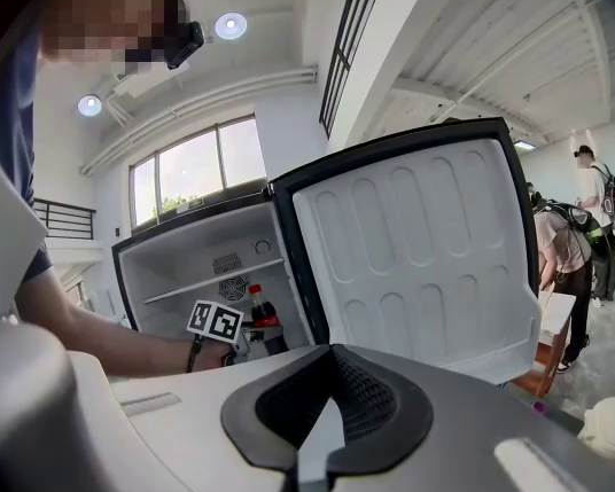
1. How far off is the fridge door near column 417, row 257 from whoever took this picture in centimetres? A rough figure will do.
around 22 cm
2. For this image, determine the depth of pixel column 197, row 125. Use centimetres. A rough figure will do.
around 331 cm
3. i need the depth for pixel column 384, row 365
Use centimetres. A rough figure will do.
around 7 cm
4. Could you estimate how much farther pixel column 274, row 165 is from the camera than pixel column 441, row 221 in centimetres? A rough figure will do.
around 302 cm
